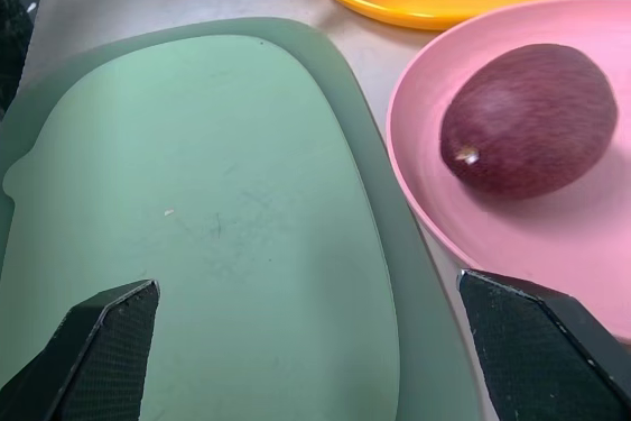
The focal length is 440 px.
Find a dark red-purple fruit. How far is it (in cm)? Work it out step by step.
Pixel: (527, 126)
Edges: (478, 72), (581, 175)
Size in the image = sqrt((581 - 478)^2 + (175 - 72)^2) = 146 px
Real size: about 5.7 cm
Distance = focal length * real size / size in the image = 440 * 5.7 / 146 = 17.2 cm
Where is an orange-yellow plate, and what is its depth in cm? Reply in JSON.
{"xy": [435, 14], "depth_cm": 25.8}
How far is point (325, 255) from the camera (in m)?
0.200
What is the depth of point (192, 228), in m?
0.218
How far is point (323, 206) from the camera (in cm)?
21.3
